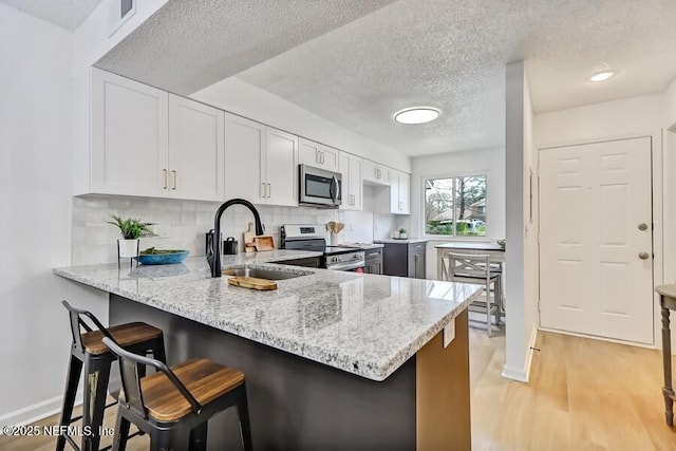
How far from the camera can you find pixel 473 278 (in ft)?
11.9

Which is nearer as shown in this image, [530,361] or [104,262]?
[104,262]

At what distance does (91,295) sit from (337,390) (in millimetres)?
1991

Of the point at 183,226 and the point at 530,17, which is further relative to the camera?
the point at 183,226

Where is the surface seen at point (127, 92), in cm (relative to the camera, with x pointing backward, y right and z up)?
(-204, -134, 84)

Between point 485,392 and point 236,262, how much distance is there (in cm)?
195

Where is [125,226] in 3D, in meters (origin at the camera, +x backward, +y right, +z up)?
(-2.08, -1.38, -0.01)

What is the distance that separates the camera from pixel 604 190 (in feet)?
10.5

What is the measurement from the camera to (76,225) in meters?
2.06

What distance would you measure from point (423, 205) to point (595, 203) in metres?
2.79

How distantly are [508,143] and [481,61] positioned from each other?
2.11 ft

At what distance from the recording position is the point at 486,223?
5.14 m

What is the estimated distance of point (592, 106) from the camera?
3.25 metres

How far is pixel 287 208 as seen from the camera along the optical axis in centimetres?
360

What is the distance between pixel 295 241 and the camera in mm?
3596

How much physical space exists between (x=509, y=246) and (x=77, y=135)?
3.03 meters

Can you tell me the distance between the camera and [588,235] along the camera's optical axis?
3.27 meters

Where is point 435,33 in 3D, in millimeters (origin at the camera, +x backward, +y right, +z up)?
(-2043, 621, 1223)

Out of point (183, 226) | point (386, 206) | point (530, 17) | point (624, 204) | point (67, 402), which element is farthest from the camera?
point (386, 206)

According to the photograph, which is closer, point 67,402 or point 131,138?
point 67,402

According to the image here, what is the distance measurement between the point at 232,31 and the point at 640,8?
2.25 m

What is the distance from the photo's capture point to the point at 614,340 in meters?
3.16

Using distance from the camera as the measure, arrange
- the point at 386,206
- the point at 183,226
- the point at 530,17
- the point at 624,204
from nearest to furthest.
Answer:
the point at 530,17, the point at 183,226, the point at 624,204, the point at 386,206
